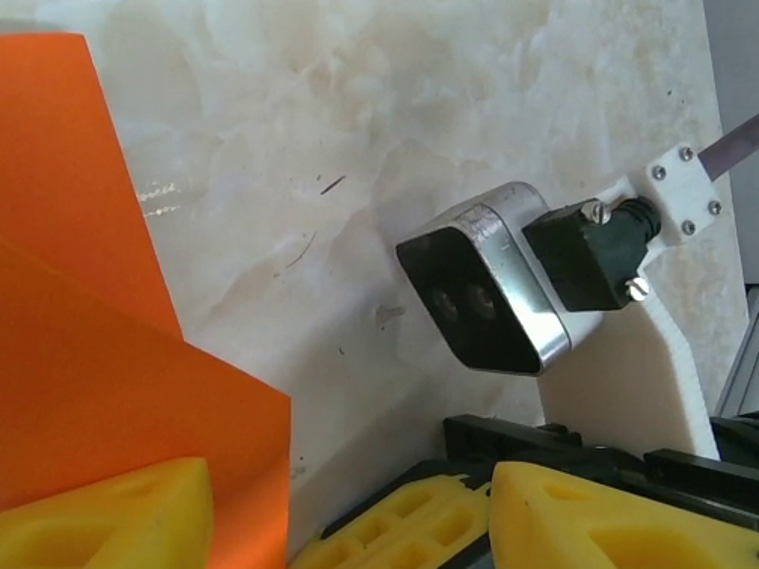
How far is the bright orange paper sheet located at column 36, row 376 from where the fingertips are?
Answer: About 4.9 centimeters
